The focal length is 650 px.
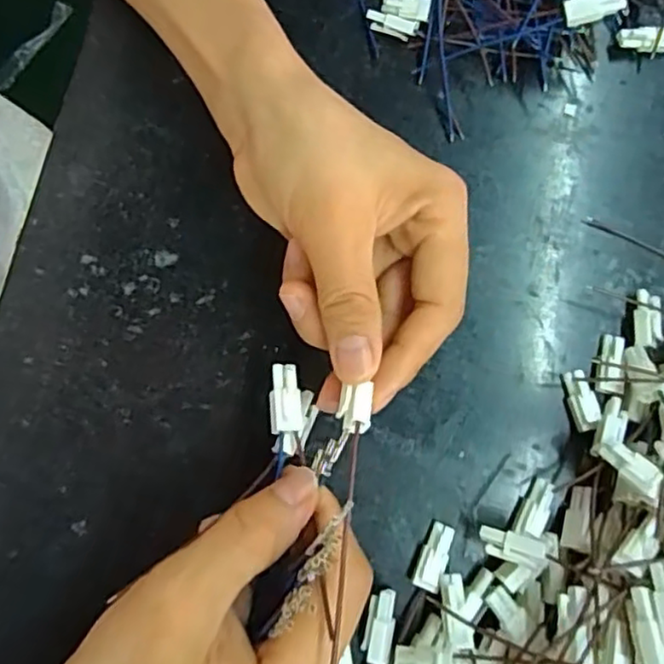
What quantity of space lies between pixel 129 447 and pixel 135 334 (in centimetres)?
4.8

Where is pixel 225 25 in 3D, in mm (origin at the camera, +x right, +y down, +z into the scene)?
(-40, -118, 233)

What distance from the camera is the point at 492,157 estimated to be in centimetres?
30.0

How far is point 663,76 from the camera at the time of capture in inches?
12.14

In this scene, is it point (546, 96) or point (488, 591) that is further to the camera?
point (546, 96)

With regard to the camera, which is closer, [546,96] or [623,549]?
[623,549]

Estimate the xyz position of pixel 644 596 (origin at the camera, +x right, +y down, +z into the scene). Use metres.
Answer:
(0.105, 0.085, 0.232)

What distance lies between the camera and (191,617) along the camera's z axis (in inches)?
7.93

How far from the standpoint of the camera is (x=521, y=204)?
29.7 centimetres

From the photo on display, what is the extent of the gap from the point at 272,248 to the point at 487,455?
12.8cm

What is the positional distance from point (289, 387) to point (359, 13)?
7.58 inches

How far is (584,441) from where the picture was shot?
0.281 meters

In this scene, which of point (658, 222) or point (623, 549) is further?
point (658, 222)

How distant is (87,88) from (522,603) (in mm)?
293

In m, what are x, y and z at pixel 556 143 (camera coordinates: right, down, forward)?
(0.107, -0.092, 0.301)

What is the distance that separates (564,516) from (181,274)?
0.624ft

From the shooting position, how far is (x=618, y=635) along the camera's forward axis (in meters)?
0.237

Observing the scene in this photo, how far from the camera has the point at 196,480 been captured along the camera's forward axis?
28.1 centimetres

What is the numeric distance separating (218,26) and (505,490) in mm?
218

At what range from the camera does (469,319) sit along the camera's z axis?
288 mm

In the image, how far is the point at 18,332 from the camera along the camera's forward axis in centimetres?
28.6
